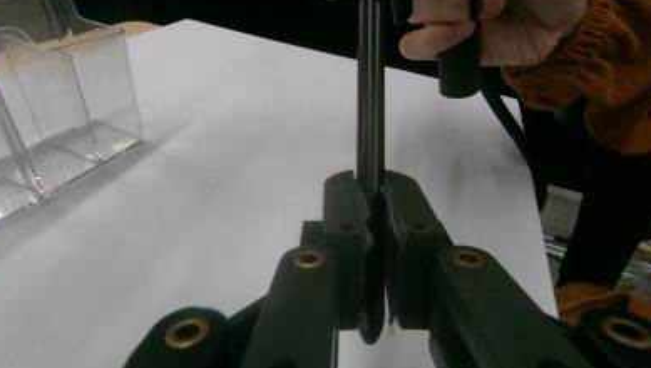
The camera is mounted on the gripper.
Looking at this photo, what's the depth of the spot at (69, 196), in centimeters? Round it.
Approximately 24 centimeters
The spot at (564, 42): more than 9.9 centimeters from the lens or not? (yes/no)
Yes
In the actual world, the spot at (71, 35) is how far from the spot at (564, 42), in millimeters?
Approximately 343 millimeters
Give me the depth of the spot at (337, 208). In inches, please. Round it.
Approximately 3 inches
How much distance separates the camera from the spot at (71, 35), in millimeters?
Approximately 255 millimeters
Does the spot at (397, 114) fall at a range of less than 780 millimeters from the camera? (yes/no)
Yes
